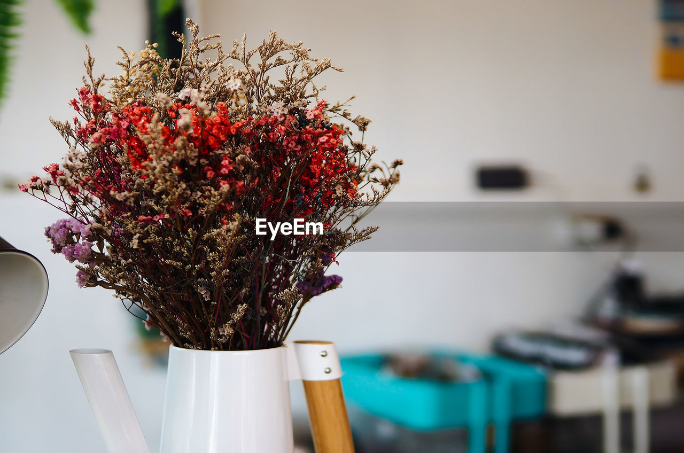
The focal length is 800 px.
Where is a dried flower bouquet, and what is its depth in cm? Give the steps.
Pixel: (210, 187)
Edges: (22, 189), (397, 176)
Size in the image = sqrt((397 - 22)^2 + (189 - 176)^2) = 375 px
True size: about 32.2 cm
Distance from the camera = focal length * true size / size in the image = 800 * 32.2 / 375 = 68.7 cm
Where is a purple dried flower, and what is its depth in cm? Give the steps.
Pixel: (70, 239)
Edges: (53, 223), (90, 257)
Size in the image = sqrt((90 - 53)^2 + (257 - 223)^2) = 50 px
True size: about 4.3 cm
Distance from the camera = focal length * true size / size in the image = 800 * 4.3 / 50 = 68.8 cm
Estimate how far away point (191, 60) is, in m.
0.710
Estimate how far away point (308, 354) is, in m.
0.737
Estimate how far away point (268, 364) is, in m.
0.692
